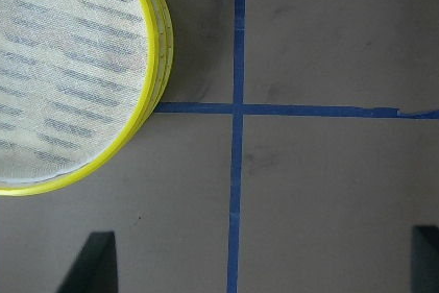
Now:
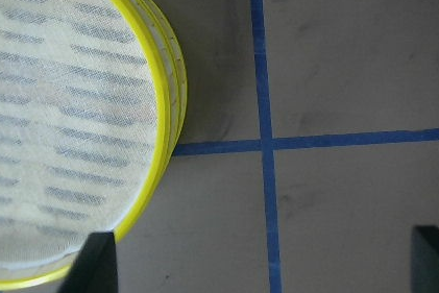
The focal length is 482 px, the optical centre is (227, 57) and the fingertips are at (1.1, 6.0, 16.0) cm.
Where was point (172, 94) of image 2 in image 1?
[161, 49]
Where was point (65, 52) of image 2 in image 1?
[73, 5]
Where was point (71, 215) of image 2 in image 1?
[64, 144]
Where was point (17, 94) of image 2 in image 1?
[28, 36]
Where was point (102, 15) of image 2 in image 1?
out of view
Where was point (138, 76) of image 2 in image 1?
[134, 31]
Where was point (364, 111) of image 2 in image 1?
[324, 87]
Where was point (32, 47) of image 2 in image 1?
out of view
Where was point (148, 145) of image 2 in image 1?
[136, 90]
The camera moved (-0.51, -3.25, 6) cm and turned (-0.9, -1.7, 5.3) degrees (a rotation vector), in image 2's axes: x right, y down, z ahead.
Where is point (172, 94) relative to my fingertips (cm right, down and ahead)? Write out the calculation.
Same point in image 1: (161, 49)
Lens distortion: small
Corrected for the turn = (161, 49) rotated by (0.9, 1.7, -5.3) degrees = (175, 47)
Parallax in y = 47 − 94 = -47 px
Pixels from centre = 47 − 57 = -10 px
Depth = (focal length × move down − pixels from centre × move ahead) ÷ parallax = (482 × (-3.25) − (-10) × 6) ÷ (-47) = (-1566.5 − (-60)) ÷ (-47) = -1506.5 ÷ (-47) = 32.1 cm
Right of the camera = (x − centre x) × depth ÷ focal length = (172 − 227) × 32.1 ÷ 482 = -3.7 cm
Down from the camera = (y − centre y) × depth ÷ focal length = (94 − 57) × 32.1 ÷ 482 = 2.5 cm
Offset = (right, down, depth) − fingertips = (-3.7, 2.5, 32.1) − (1.1, 6.0, 16.0) = (-4.8, -3.5, 16.1) cm
Between the fingers? no
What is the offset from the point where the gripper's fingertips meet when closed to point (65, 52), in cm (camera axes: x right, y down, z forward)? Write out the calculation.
Same point in image 1: (73, 5)
Lens distortion: small
Corrected for the turn = (73, 5) rotated by (0.9, 1.7, -5.3) degrees = (84, 12)
Parallax in y = 12 − 52 = -40 px
Pixels from centre = 12 − 57 = -45 px
Depth = (focal length × move down − pixels from centre × move ahead) ÷ parallax = (482 × (-3.25) − (-45) × 6) ÷ (-40) = (-1566.5 − (-270)) ÷ (-40) = -1296.5 ÷ (-40) = 32.4 cm
Right of the camera = (x − centre x) × depth ÷ focal length = (65 − 227) × 32.4 ÷ 482 = -10.9 cm
Down from the camera = (y − centre y) × depth ÷ focal length = (52 − 57) × 32.4 ÷ 482 = -0.3 cm
Offset = (right, down, depth) − fingertips = (-10.9, -0.3, 32.4) − (1.1, 6.0, 16.0) = (-12.0, -6.3, 16.4) cm
Between the fingers? no
